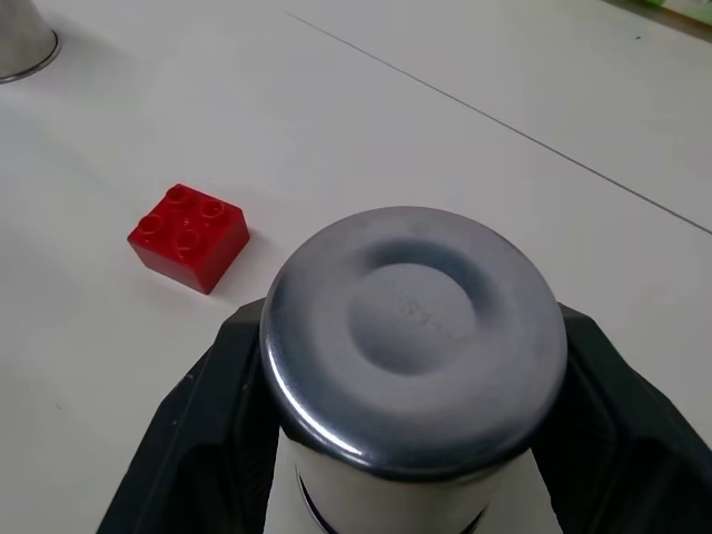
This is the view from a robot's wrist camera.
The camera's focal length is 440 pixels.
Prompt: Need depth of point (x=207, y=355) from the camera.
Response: 0.069 m

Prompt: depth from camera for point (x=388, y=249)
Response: 0.073 m

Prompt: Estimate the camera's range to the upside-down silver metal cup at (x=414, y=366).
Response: 0.063 m

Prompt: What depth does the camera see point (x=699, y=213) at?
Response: 0.209 m

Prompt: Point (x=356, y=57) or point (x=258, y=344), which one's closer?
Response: point (x=258, y=344)

